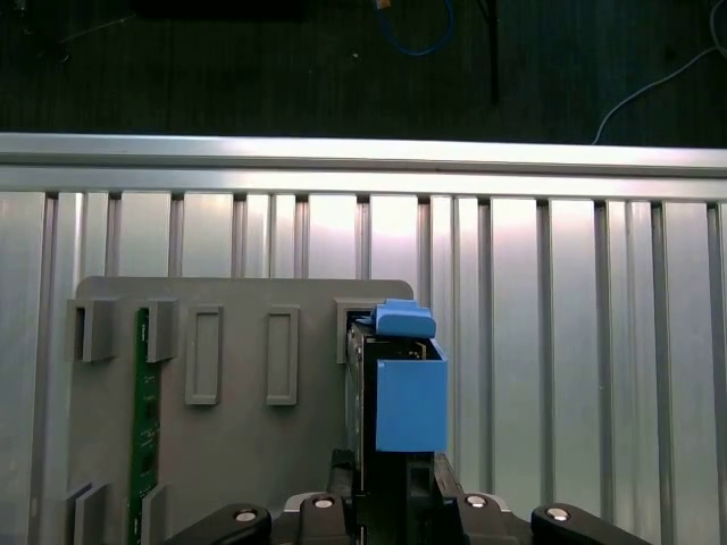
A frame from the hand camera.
How far from the camera would you say the spot at column 203, row 390 is? Measure in cm. Format: JSON
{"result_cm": 26.4}
Please give distance of the spot at column 211, row 72 from the green memory stick at column 142, row 420. Measure in cm. Format: JSON
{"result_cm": 108.6}
Tell me if the green memory stick at column 142, row 420 is nearer to the camera than 20 cm. Format: JSON
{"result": false}
Say whether the spot at column 193, row 478 sits closer to the lens than the spot at column 211, row 72 does. Format: JSON
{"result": true}
